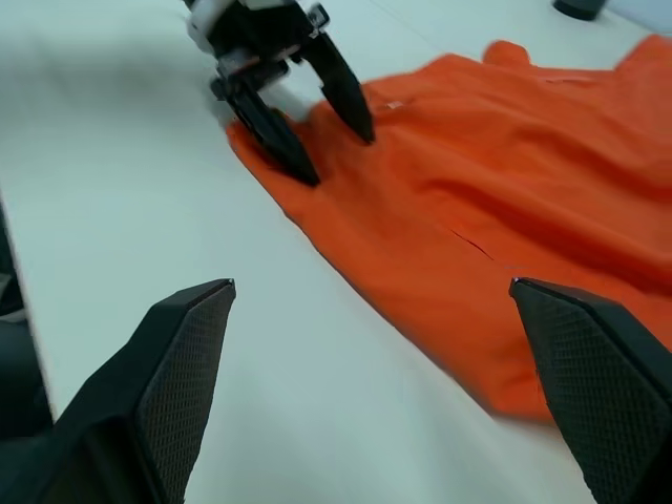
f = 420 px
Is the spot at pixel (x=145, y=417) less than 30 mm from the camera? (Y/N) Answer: N.
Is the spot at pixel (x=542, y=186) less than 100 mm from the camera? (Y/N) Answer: N.
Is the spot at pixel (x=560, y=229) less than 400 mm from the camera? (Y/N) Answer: Y.
